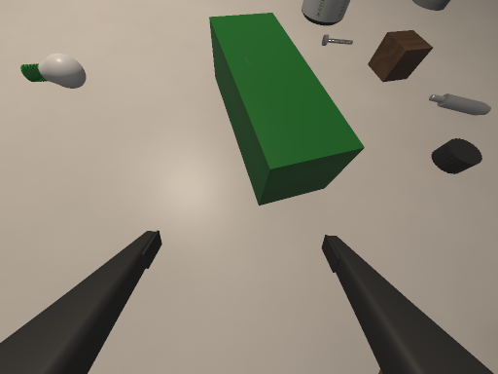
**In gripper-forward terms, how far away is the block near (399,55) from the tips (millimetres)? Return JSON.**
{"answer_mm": 125}

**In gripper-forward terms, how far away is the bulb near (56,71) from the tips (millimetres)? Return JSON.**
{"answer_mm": 86}

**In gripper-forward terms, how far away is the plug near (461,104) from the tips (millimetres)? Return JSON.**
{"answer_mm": 104}

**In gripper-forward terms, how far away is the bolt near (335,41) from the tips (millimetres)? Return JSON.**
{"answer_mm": 178}

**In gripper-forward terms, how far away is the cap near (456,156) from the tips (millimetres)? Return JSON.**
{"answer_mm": 50}

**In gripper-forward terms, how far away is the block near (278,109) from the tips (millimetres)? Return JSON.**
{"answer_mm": 28}

